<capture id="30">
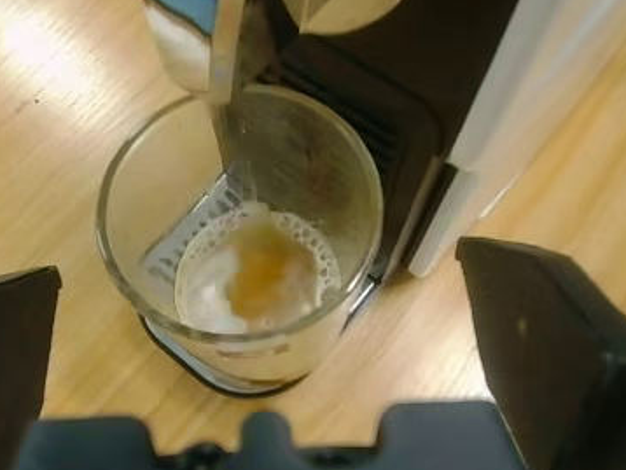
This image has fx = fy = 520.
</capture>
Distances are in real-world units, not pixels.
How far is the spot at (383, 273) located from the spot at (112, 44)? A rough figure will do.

Around 208 millimeters.

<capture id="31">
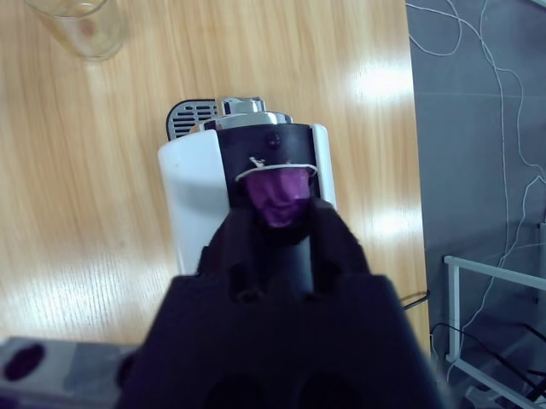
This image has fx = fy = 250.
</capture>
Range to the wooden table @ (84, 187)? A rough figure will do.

It's roughly 269 millimeters from the lens.

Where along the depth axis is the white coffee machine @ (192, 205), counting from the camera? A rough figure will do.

It's roughly 125 millimeters from the lens.

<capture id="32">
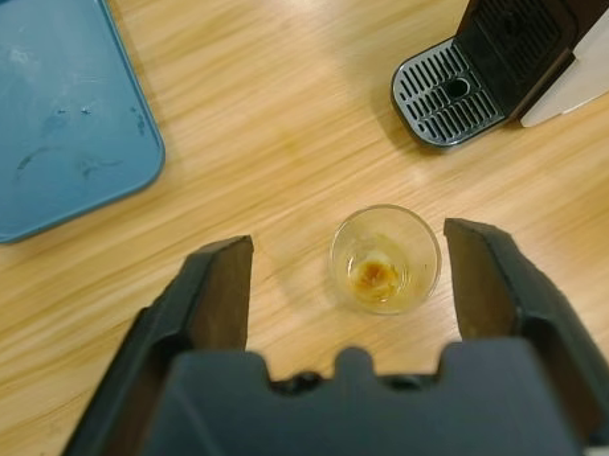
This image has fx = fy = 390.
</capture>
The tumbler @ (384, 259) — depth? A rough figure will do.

It's about 324 millimeters away.

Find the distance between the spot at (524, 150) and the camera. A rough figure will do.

It's 340 millimeters away.

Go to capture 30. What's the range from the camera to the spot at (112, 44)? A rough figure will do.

Close to 299 millimeters.

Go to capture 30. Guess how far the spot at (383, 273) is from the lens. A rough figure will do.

It's roughly 206 millimeters from the lens.

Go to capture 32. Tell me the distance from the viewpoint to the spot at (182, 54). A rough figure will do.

Approximately 381 millimeters.

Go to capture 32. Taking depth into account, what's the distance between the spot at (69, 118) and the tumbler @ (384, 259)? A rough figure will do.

297 millimeters or so.

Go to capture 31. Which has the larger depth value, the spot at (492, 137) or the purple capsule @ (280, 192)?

That's the spot at (492, 137).

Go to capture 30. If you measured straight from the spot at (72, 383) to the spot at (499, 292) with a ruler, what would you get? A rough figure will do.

I'd say 183 millimeters.

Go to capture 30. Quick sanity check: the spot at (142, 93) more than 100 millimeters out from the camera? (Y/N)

Y.

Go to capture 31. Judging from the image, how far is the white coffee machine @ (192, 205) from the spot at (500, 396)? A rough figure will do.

The distance is about 2710 millimeters.

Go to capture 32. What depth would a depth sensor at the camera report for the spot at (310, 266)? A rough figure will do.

328 millimeters or so.

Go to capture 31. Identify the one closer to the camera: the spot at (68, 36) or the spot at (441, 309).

Should be the spot at (68, 36).

